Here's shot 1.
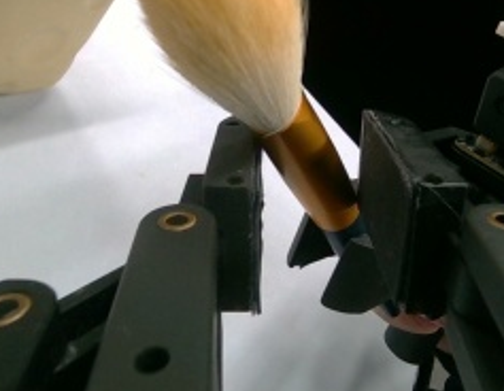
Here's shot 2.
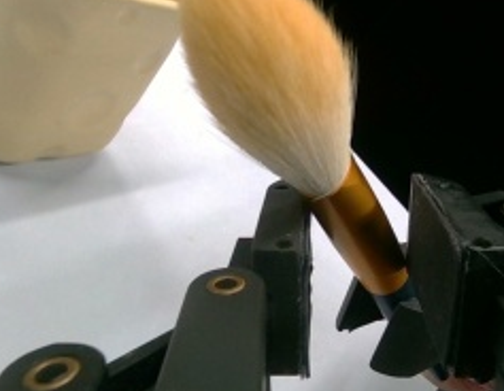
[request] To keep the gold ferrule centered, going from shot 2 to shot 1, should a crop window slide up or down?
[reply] Up
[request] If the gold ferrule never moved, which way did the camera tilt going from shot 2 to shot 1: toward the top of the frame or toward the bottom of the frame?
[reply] Toward the bottom of the frame
